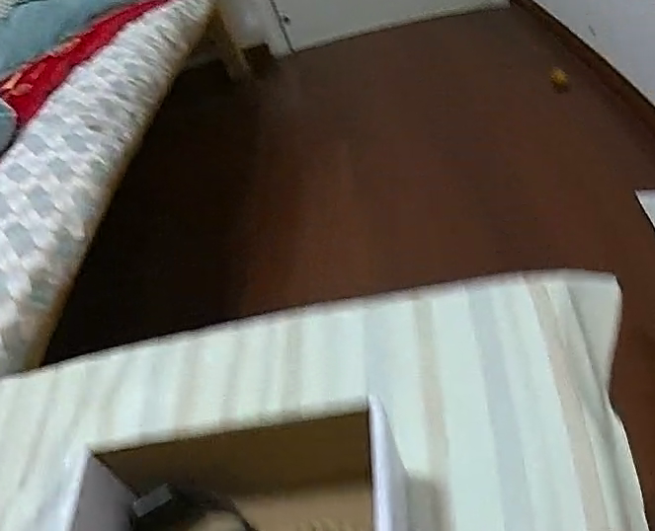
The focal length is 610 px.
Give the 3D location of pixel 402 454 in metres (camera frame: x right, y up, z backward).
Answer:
(0.046, -0.112, -0.352)

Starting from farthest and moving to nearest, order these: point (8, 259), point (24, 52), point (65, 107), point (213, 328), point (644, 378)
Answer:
1. point (24, 52)
2. point (213, 328)
3. point (65, 107)
4. point (644, 378)
5. point (8, 259)

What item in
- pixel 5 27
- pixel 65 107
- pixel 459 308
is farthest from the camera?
pixel 5 27

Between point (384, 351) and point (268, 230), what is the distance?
1.012m

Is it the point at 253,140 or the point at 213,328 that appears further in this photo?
the point at 253,140

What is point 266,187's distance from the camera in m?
1.561

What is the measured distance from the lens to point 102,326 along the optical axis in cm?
131.5

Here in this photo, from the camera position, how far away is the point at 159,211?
5.363ft

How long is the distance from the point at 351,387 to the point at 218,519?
0.124m

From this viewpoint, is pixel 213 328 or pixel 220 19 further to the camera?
pixel 220 19

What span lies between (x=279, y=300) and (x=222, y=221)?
376mm

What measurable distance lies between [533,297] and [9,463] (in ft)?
1.444

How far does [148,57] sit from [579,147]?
996 mm

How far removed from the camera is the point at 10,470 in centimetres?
43.8

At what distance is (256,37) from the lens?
230.8 cm

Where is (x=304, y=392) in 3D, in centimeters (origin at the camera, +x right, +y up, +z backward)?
(-1.6, -8.7, -41.1)

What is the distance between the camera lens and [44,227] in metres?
0.760

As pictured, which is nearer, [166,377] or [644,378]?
[166,377]

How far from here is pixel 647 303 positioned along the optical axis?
0.951 metres

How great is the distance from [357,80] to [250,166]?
20.79 inches

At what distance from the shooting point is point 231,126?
1930 mm

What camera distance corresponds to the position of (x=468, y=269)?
44.53 inches

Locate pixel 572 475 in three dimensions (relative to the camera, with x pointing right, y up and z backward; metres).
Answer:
(0.141, -0.112, -0.310)
